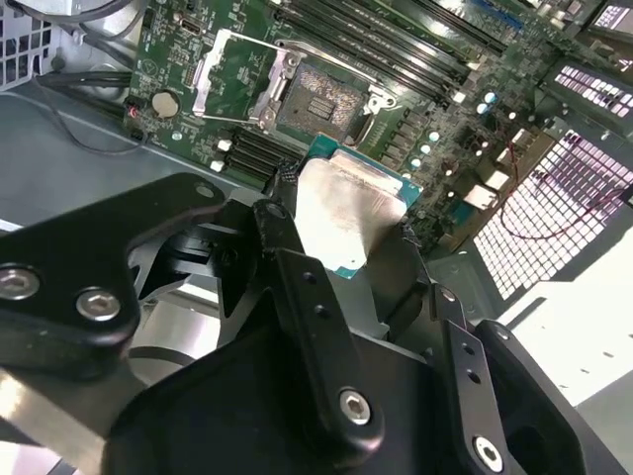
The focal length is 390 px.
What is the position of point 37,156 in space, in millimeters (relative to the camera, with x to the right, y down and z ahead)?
(-188, -54, 263)

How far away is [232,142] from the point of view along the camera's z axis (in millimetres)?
322

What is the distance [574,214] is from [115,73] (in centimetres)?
35.1

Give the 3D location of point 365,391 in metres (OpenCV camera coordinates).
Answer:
(0.009, 0.026, 0.066)

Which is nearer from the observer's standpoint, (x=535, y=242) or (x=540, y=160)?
(x=535, y=242)

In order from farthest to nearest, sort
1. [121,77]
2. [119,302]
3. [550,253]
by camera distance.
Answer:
[121,77] > [550,253] > [119,302]

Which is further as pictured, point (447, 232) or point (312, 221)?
point (447, 232)

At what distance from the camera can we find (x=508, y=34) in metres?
0.279

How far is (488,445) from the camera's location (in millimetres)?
67

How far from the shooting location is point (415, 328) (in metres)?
0.106

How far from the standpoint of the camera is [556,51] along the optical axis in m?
0.285

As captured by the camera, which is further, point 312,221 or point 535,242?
point 535,242

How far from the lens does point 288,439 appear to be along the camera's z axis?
6.1 cm

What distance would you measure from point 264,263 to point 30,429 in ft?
0.167

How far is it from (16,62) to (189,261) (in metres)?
0.267

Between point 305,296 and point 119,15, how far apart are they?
310mm

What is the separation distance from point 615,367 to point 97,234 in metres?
0.610

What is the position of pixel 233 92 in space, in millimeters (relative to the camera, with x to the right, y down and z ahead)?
(-63, -113, 308)

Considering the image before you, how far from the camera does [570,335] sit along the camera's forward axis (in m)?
0.466

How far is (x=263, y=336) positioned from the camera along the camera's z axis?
0.076 m

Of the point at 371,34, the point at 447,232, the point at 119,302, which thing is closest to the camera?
the point at 119,302

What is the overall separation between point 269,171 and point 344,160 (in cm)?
21.1

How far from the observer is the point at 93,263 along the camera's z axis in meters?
0.068
